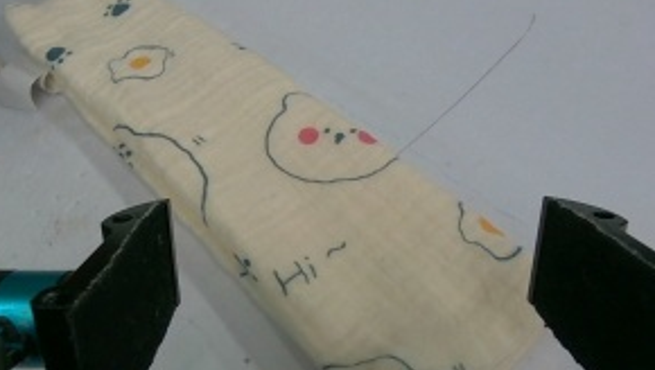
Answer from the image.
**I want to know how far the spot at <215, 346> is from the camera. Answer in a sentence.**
I'd estimate 16.6 cm.

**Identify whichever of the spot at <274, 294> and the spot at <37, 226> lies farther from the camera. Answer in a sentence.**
That would be the spot at <37, 226>.

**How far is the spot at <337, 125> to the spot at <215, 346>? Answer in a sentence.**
My estimate is 9.2 cm.

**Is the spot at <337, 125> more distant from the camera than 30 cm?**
No.

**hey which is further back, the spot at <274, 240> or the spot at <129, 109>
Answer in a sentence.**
The farther one is the spot at <129, 109>.

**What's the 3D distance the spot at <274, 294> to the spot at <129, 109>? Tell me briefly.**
Just about 10.8 cm.

